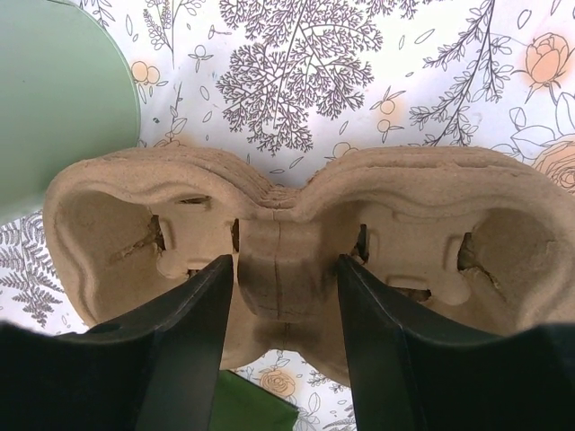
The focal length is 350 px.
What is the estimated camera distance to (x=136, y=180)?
5.25 inches

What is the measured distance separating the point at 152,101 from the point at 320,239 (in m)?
0.127

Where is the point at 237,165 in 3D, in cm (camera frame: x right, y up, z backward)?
(-2.1, 2.2, -14.6)

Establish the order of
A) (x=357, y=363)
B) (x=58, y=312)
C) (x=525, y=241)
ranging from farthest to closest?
(x=58, y=312) > (x=525, y=241) > (x=357, y=363)

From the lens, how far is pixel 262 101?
0.592 feet

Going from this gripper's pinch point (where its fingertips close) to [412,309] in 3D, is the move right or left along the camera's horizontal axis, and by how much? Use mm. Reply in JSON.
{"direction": "right", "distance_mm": 33}

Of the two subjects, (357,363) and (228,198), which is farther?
(228,198)

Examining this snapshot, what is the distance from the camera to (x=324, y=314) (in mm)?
154

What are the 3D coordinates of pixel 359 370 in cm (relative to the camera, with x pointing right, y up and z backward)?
(2.1, -4.4, -10.2)

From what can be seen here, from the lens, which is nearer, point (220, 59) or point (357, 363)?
point (357, 363)

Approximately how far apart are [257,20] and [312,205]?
101mm

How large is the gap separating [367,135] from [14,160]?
151 millimetres

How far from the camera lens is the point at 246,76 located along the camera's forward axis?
17.7cm

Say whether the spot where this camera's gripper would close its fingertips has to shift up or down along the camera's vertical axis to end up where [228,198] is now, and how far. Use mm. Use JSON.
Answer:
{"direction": "up", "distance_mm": 27}

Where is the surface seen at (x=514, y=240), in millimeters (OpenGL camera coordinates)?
(86, -8, -132)

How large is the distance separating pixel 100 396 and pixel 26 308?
0.299 meters

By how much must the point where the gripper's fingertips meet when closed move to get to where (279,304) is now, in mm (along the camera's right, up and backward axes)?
(-2, -15, 7)

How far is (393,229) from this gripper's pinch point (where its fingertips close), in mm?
56

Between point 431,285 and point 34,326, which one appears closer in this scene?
point 431,285

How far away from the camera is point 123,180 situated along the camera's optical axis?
135 millimetres

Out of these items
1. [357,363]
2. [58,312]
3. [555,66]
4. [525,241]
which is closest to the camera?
[357,363]

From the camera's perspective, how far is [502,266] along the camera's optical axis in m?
0.139

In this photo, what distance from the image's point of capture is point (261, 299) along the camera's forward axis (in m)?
0.143

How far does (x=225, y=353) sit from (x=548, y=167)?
0.177 m

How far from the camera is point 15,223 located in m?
0.248

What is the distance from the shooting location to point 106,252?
16.9cm

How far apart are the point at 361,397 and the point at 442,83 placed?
0.138 m
